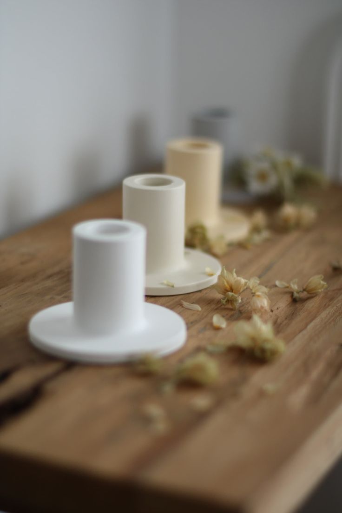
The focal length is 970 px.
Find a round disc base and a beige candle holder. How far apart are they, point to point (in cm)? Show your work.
Round disc base: at (105, 346), depth ~ 53.4 cm
Beige candle holder: at (205, 187), depth ~ 75.3 cm
Gap across the image ~ 12.1 cm
Depth gap = 75.3 - 53.4 = 21.9 cm
Distance = sqrt(gap across the image**2 + depth gap**2) = sqrt(12.1**2 + 21.9**2) = 25.0 cm
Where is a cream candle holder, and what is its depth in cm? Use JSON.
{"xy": [107, 302], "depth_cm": 53.6}
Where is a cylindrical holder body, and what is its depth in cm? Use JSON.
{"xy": [108, 275], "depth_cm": 52.9}
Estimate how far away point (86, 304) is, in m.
0.540
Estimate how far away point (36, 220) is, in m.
0.781
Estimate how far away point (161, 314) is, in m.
0.578
